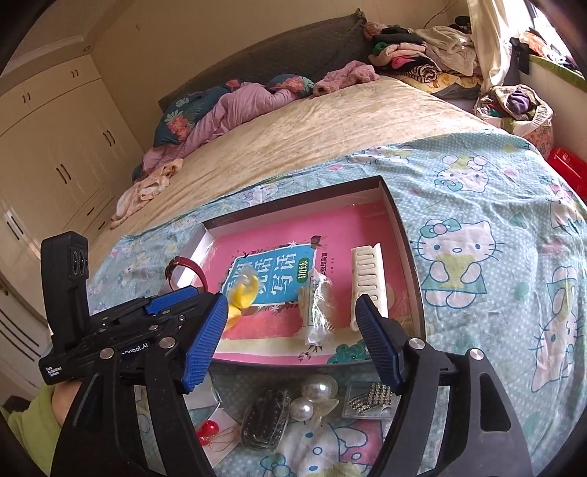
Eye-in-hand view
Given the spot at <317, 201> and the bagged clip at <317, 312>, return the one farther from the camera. spot at <317, 201>
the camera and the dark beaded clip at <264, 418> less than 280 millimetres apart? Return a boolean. true
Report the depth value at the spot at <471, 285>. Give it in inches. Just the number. 6.0
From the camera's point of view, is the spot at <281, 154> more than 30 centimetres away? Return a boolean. true
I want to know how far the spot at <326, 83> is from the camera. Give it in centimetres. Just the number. 108.8
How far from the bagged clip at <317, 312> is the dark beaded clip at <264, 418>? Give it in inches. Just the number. 4.0
